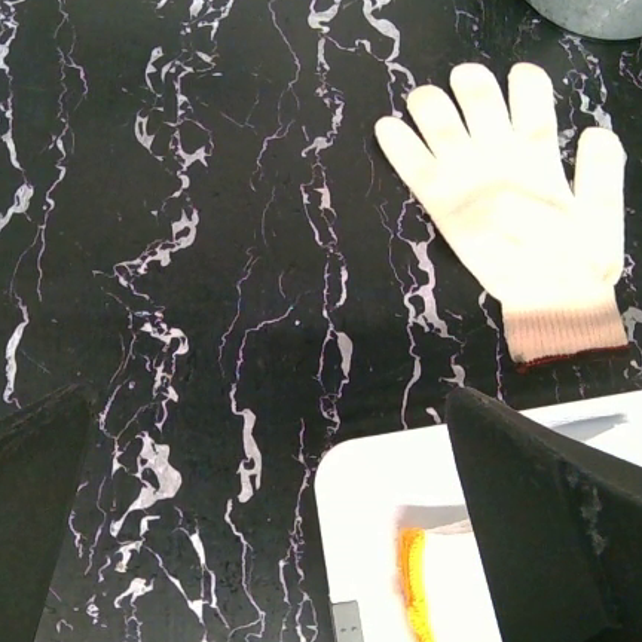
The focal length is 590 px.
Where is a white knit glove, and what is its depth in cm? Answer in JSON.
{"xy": [541, 244], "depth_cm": 35.6}
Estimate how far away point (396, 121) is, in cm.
38.5
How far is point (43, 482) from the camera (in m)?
0.121
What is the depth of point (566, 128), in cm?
39.2
